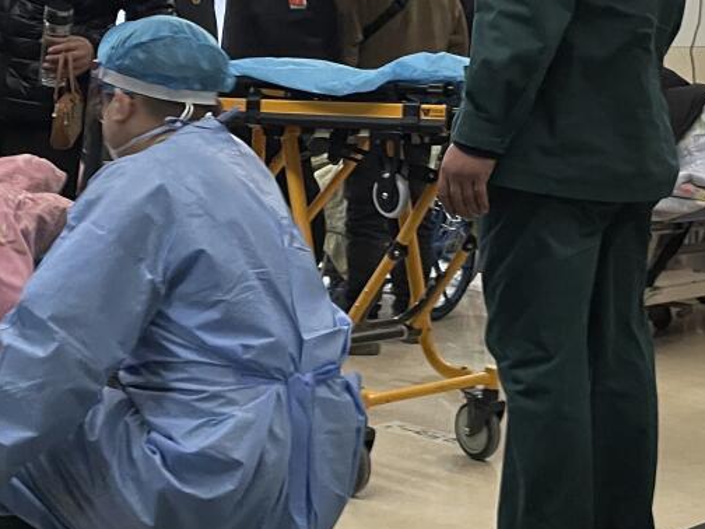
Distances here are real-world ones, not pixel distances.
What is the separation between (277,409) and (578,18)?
95 cm

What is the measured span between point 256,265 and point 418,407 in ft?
7.38

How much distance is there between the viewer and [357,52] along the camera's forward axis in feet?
14.9

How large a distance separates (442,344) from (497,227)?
2.37 m

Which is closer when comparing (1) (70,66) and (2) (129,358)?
(2) (129,358)

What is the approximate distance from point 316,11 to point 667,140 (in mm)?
2183

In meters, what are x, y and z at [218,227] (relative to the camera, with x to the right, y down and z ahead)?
(-0.18, -0.05, 1.77)

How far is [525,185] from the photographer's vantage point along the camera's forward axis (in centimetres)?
227

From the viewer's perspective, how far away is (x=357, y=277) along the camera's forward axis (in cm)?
469

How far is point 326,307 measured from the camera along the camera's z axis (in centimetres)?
192

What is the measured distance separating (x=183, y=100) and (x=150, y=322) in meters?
0.38

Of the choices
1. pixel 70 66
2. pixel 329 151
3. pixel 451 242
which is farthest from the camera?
pixel 451 242

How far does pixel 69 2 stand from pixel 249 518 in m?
1.62

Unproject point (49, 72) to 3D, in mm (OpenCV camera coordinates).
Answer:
(-674, -427, 2856)

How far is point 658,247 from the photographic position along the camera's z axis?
4.90 metres

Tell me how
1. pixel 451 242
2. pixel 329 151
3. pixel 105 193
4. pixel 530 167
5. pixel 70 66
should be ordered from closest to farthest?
1. pixel 105 193
2. pixel 530 167
3. pixel 70 66
4. pixel 329 151
5. pixel 451 242

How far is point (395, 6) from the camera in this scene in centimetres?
447

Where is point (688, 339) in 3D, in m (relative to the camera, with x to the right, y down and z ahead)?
(1.31, 0.29, 5.15)

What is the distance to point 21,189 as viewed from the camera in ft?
7.86

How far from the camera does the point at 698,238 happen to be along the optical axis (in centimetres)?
551

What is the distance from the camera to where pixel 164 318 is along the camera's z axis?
178 cm

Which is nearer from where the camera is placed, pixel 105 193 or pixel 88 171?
pixel 105 193
